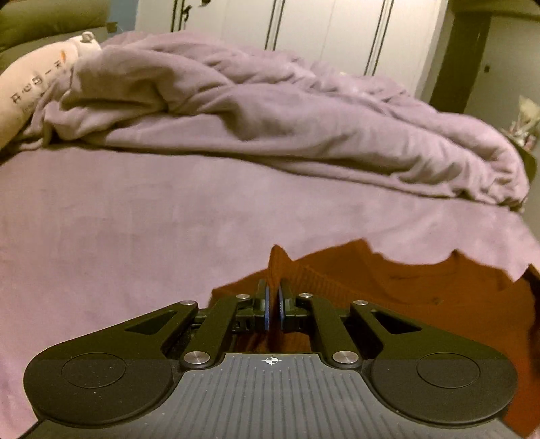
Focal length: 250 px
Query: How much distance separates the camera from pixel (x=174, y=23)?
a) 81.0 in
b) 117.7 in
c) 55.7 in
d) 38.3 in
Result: c
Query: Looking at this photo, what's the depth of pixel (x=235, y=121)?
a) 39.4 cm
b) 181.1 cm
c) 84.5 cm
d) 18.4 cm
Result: a
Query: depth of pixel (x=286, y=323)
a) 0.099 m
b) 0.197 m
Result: a
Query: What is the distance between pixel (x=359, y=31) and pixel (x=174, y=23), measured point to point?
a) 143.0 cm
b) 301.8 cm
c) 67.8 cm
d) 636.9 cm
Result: a
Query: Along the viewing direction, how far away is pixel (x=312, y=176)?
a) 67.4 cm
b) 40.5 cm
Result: b
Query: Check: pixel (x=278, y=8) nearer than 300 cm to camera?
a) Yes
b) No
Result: a
